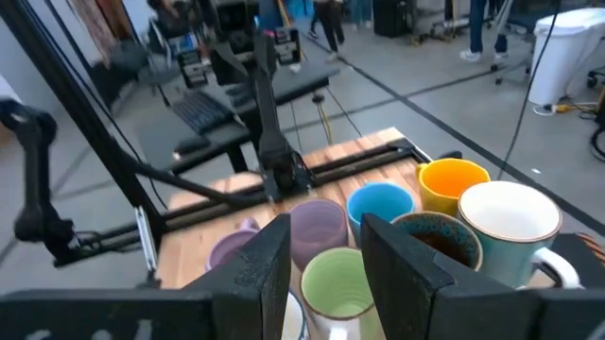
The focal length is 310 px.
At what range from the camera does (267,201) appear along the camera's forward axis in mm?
849

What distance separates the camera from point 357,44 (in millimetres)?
5208

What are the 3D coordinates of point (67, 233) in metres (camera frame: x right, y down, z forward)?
(-0.586, 0.158, 0.767)

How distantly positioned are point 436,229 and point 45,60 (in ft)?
2.439

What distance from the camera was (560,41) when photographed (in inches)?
88.31

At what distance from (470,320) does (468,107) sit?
10.566 feet

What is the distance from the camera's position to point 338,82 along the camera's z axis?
4017mm

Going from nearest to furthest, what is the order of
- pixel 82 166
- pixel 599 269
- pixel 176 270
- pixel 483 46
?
pixel 176 270 → pixel 599 269 → pixel 82 166 → pixel 483 46

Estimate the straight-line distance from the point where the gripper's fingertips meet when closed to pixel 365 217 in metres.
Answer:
0.013

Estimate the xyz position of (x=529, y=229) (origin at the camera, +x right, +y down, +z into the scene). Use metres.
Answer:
(0.231, 0.058, 0.305)

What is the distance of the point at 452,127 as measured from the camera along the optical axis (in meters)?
2.594

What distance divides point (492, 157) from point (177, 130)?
2.094 metres

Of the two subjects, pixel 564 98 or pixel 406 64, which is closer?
pixel 564 98

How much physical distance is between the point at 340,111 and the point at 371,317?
10.216 ft

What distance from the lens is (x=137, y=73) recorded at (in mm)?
4052

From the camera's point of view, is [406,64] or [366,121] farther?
[406,64]

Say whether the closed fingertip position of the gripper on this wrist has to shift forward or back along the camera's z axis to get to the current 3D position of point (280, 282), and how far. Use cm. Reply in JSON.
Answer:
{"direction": "back", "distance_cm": 3.0}

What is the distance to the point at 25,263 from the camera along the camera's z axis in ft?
7.666

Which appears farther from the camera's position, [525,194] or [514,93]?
[514,93]

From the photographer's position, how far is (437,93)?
317.2cm

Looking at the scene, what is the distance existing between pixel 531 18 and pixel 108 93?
4.826 m

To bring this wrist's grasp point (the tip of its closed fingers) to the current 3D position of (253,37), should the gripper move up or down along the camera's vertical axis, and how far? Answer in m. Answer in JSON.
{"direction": "up", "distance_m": 0.217}

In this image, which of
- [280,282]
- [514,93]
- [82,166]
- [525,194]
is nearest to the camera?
[280,282]

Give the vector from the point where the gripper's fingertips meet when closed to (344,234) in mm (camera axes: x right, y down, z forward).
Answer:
(46, 61, 277)

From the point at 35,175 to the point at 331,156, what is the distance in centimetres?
76.6

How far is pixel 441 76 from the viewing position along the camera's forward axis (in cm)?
346.4

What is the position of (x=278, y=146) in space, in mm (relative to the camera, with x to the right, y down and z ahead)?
(-53, -61, 767)
